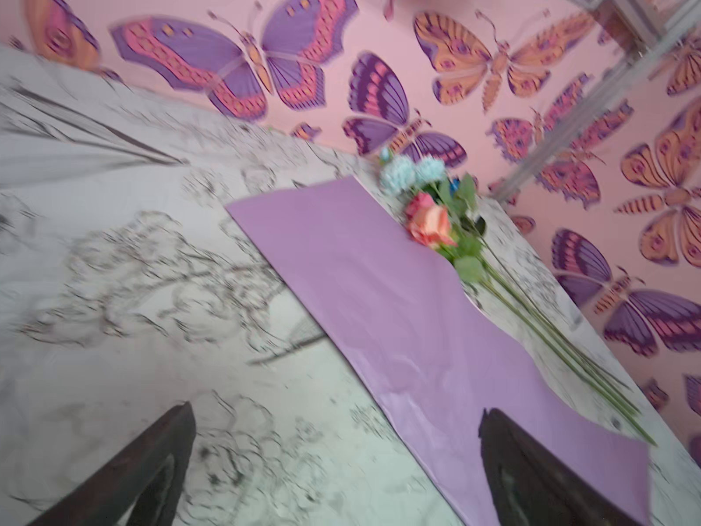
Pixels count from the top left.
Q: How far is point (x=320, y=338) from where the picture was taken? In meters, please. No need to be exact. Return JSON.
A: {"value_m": 0.30}
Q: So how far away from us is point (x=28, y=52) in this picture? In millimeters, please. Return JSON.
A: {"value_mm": 349}
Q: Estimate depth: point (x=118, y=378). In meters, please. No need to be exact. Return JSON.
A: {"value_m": 0.20}
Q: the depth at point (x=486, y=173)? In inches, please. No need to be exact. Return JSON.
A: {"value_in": 32}
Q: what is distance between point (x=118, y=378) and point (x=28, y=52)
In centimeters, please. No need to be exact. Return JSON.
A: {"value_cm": 44}
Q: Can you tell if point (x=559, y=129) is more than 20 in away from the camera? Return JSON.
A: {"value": true}
